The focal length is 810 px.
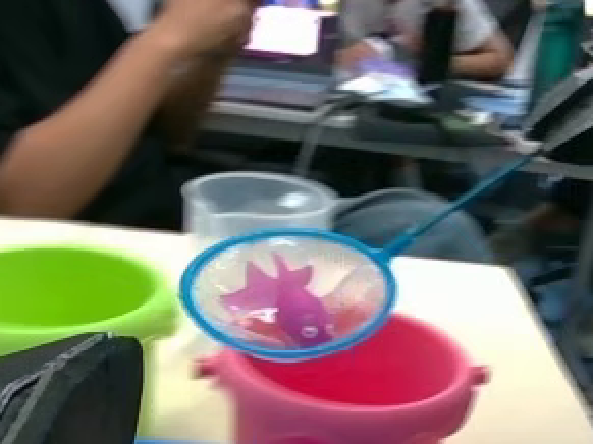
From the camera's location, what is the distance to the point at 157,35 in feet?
2.94

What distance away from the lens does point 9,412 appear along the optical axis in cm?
7.0

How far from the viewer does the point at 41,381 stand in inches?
2.93

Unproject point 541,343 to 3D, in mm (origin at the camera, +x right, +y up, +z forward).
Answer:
(187, -92, 597)

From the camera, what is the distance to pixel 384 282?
36.6 cm

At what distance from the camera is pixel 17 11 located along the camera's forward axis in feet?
3.21

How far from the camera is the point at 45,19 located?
3.278ft

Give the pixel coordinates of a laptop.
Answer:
(286, 33)

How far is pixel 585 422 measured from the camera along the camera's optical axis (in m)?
0.48

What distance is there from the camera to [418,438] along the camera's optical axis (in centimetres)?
33.2

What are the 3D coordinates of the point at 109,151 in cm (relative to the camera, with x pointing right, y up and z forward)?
(-20.0, 7.4, 90.1)
